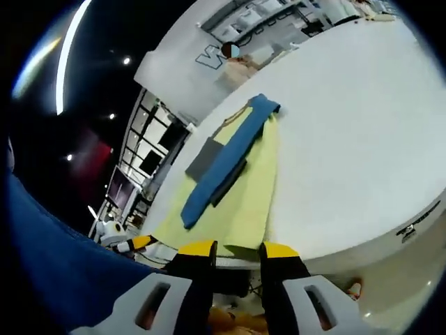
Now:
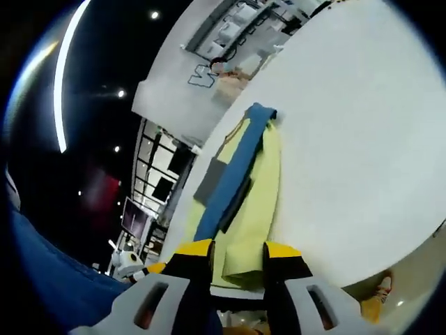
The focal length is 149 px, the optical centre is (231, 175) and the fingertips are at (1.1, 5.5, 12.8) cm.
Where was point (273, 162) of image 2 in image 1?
[272, 151]
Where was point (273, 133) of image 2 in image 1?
[274, 125]
